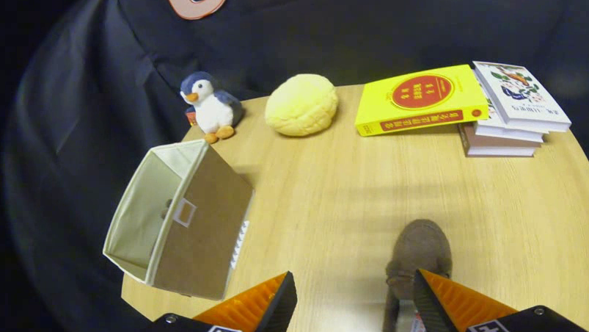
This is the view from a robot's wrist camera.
The wooden table @ 500,221 lies at roughly 270 millimetres from the camera.
For the yellow book @ 420,100 versus the round yellow cushion @ 301,104, the deeper object is the round yellow cushion.
The small plush penguin @ 210,105 sits 632 millimetres from the camera.
The beige fabric storage box @ 180,221 is at a depth of 316 millimetres.
